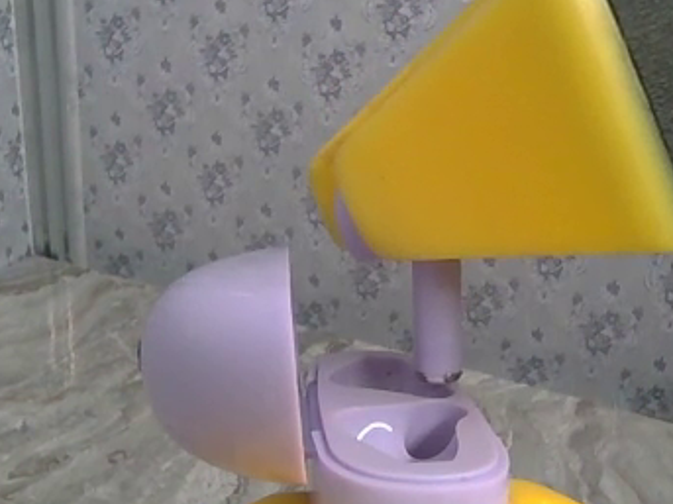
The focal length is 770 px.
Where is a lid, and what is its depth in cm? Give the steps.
Pixel: (220, 340)
Opposite edges: (211, 263), (227, 470)
Apparent size = √((227 − 211)² + (470 − 263)²) = 208 px
Real size ≈ 2.2 cm
Distance = focal length × real size / apparent size = 770 × 2.2 / 208 = 8.1 cm
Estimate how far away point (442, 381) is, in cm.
9.7
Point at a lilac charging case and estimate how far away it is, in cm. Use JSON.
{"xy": [401, 461], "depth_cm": 7.5}
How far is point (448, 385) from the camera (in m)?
0.097
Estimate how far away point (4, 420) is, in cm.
56.1
